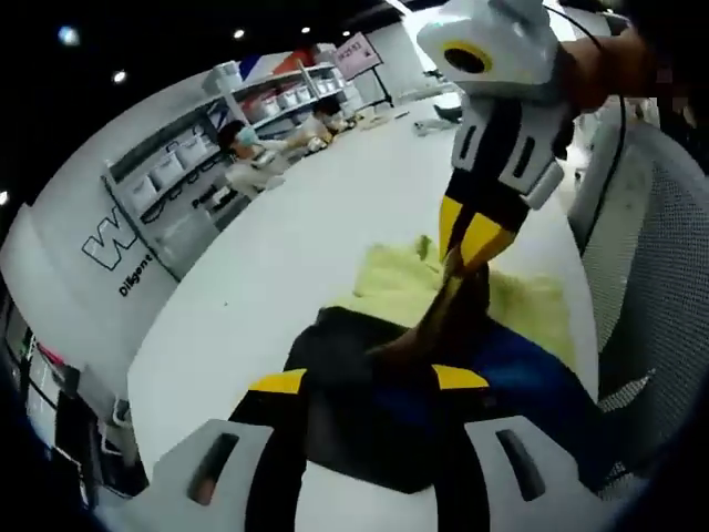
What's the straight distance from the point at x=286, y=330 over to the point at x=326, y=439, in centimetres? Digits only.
17.1

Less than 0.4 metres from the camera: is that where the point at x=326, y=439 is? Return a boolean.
true

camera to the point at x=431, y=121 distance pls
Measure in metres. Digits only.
0.651

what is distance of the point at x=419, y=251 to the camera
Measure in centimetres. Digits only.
28.4

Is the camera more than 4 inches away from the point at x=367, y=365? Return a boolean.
true

